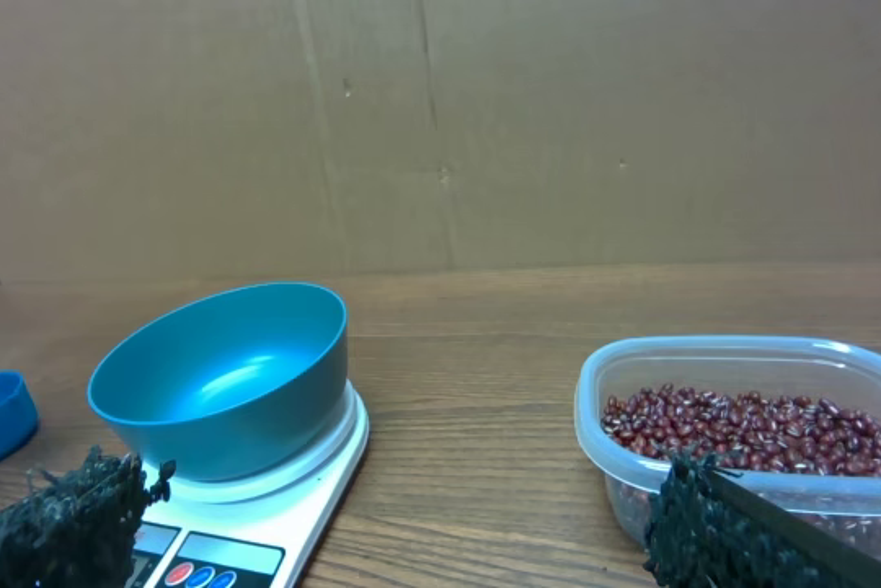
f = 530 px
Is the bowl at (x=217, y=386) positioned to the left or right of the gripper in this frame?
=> left
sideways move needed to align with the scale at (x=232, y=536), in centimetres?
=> 10.1 centimetres to the left
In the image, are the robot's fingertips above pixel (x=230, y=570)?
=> yes
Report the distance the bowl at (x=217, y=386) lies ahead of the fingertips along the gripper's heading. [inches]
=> 10.6 inches
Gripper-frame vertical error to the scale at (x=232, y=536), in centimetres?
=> 18.4 centimetres down
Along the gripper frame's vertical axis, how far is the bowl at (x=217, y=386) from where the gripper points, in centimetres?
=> 16.6 centimetres down
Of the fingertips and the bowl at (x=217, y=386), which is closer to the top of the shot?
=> the bowl at (x=217, y=386)
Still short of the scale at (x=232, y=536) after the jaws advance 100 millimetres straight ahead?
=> yes
